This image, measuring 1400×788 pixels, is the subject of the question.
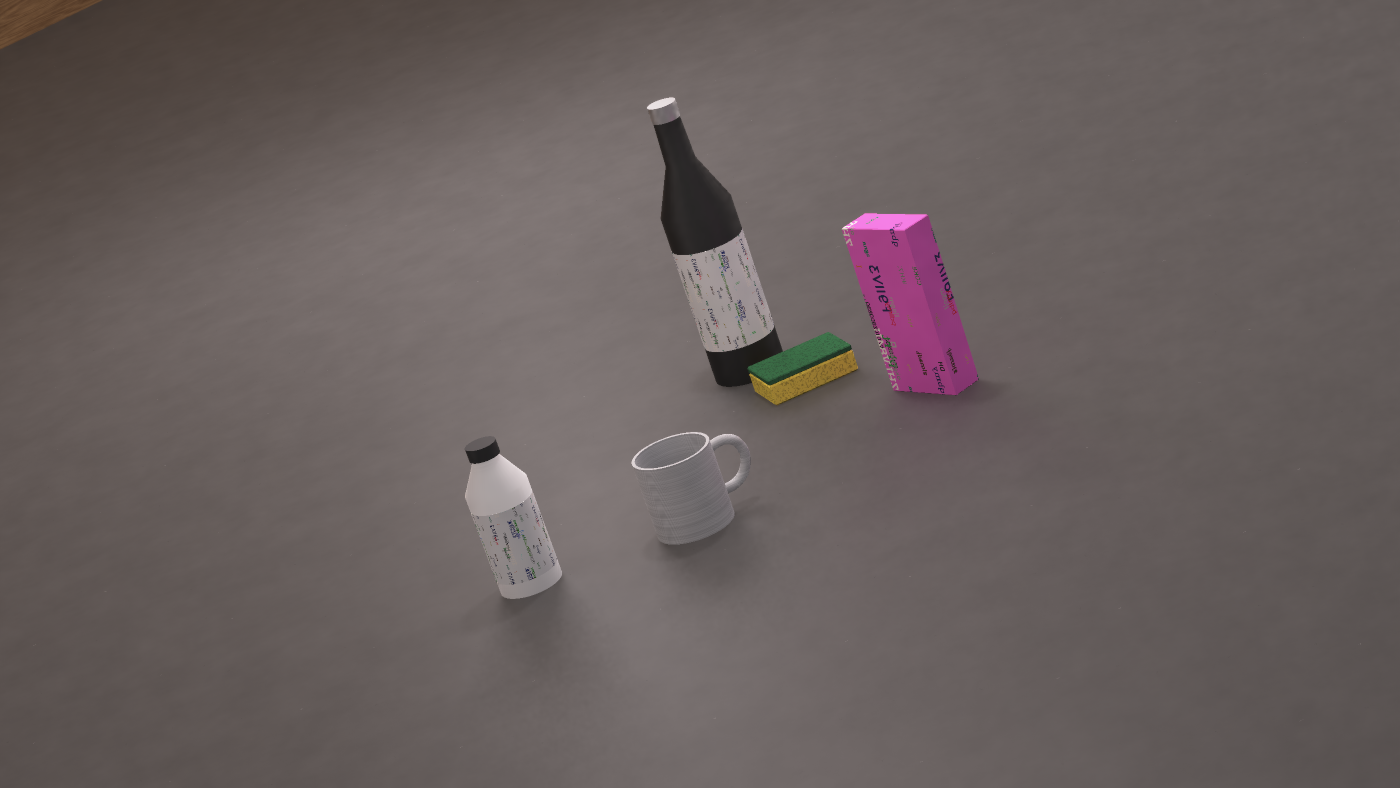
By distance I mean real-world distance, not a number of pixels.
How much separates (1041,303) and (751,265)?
11.72 inches

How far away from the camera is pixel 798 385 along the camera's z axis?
335.3 cm

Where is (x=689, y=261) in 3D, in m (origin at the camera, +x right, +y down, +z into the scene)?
(-0.011, -0.135, 3.396)

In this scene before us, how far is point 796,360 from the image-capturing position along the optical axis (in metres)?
3.369

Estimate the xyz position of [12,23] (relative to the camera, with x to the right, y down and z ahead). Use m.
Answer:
(-1.325, -0.714, 6.446)

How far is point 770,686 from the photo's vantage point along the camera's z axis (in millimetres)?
2761

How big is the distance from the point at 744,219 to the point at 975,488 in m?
1.011

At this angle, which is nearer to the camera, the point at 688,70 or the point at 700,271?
the point at 700,271

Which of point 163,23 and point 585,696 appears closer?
point 585,696

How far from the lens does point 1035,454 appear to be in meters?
3.033

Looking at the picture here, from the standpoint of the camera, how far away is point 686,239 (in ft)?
11.106

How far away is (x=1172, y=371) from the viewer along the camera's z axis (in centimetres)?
311.1

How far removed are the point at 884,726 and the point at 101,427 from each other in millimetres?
1632

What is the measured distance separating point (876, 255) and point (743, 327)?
0.815ft

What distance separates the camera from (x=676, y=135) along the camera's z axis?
3.368m

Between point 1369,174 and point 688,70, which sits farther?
point 688,70

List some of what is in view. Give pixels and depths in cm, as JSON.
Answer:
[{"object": "mug", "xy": [688, 485], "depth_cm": 307.9}]

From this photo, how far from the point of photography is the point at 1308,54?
3.854 m
